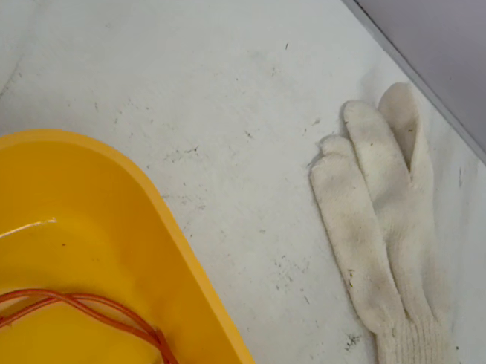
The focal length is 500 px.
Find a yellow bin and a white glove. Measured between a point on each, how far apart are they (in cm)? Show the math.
Yellow bin: at (37, 208), depth ≈ 24.8 cm
White glove: at (369, 174), depth ≈ 33.6 cm
Difference across the image ≈ 19.3 cm
Depth difference = 33.6 − 24.8 = 8.8 cm
Distance = √(difference across the image² + depth difference²) = √(19.3² + 8.8²) = 21.2 cm
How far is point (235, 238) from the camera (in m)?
0.30
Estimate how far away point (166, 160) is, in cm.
30.1
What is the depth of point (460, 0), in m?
0.41
